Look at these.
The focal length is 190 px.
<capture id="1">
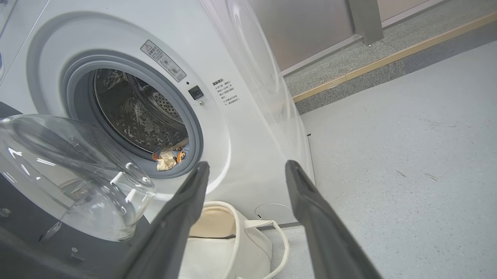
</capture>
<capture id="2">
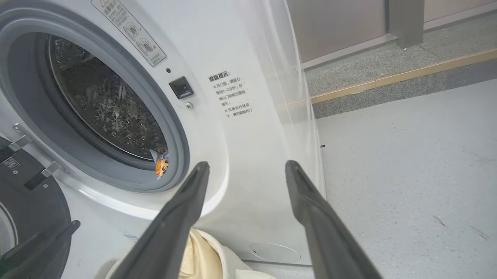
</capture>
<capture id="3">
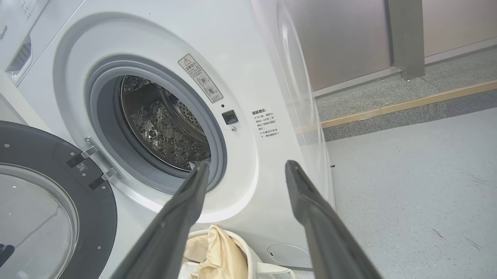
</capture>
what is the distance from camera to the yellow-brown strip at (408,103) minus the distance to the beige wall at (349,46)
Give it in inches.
-8.1 inches

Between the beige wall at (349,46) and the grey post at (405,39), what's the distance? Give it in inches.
9.7 inches

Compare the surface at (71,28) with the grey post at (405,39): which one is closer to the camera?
the surface at (71,28)

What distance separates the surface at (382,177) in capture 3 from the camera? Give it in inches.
25.6 inches

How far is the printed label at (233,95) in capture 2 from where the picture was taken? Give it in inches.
7.4 inches

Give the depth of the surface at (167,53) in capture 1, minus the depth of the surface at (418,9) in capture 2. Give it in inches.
-16.9 inches

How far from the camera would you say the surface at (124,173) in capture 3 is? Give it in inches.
20.1 inches

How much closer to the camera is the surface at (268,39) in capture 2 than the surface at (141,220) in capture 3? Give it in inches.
15.3 inches

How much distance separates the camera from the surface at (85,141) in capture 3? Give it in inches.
18.5 inches

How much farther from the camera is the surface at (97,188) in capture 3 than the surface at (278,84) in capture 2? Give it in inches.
10.1 inches

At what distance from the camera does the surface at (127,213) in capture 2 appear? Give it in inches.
17.4 inches

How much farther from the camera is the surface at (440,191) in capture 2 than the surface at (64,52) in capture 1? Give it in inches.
4.0 inches

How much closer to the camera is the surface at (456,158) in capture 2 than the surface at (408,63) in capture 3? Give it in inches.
15.8 inches

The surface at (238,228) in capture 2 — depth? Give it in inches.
14.0 inches

